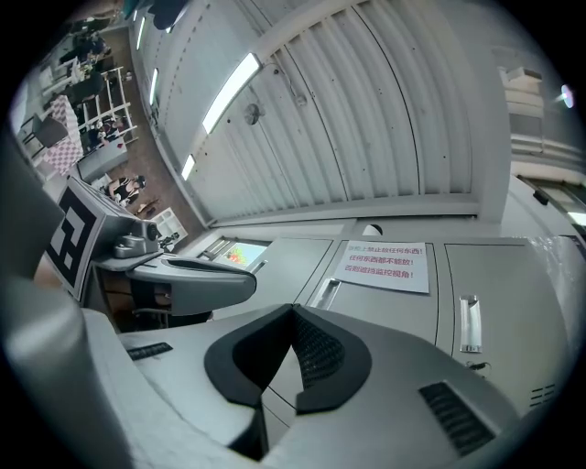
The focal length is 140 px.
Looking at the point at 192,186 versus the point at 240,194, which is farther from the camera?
the point at 192,186

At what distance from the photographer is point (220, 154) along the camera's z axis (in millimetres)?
2115

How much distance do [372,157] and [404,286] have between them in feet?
4.042

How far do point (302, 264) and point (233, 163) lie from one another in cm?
236.0

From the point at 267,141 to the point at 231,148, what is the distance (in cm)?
82.1

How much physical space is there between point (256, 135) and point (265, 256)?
1698mm

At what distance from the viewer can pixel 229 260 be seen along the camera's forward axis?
249.6 cm

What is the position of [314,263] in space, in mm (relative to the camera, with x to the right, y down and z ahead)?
(63, 85, 394)

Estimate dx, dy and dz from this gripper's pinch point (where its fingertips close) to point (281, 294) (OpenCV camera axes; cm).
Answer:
(-2.3, 10.5, 23.6)

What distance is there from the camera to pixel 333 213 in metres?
1.408

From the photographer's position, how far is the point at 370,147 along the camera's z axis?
39.15 inches

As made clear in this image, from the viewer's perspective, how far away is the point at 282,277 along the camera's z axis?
1.307ft

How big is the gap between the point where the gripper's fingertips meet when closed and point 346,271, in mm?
257

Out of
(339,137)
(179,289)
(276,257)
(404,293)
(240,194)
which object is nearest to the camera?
(179,289)

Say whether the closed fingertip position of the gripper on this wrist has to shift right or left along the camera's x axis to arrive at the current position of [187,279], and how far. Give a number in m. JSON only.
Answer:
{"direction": "left", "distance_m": 0.068}

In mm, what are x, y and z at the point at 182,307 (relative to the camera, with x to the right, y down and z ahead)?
(-80, 53, 77)

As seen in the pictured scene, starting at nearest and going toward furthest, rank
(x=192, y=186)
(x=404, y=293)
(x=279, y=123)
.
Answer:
(x=404, y=293) → (x=279, y=123) → (x=192, y=186)

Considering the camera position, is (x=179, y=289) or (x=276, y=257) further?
(x=276, y=257)

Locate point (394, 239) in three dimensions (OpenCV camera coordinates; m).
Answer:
(0.277, 0.015, 0.329)

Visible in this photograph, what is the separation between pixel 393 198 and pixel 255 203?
6.802ft

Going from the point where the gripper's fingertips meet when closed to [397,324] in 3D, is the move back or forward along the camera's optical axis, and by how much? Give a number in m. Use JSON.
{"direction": "forward", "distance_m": 0.066}

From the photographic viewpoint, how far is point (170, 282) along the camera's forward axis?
7.3 centimetres

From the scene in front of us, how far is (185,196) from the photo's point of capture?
11.765ft

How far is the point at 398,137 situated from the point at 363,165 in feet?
1.293

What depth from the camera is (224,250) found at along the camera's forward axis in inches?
118.34

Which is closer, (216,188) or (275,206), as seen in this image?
(275,206)

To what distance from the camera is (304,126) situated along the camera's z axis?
117.1 centimetres
